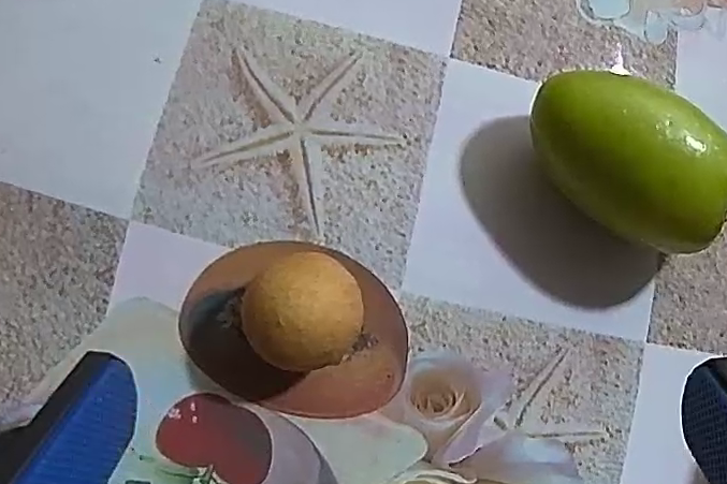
If the robot clears objects from left to right in the image, which does it pick first, the green fruit seen at (621, 142) or the tan ball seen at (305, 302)?
The tan ball.

Reading the picture upward from its lower edge, which comes last, the tan ball or the green fruit seen at (621, 142)?
The green fruit.

With y measured upward from the image's bottom edge, which of the tan ball or the green fruit seen at (621, 142) comes first when sorting by y ascending?
The tan ball.

Sliding the tan ball away from the green fruit seen at (621, 142)? Push it right or left, as the camera sees it?
Left.

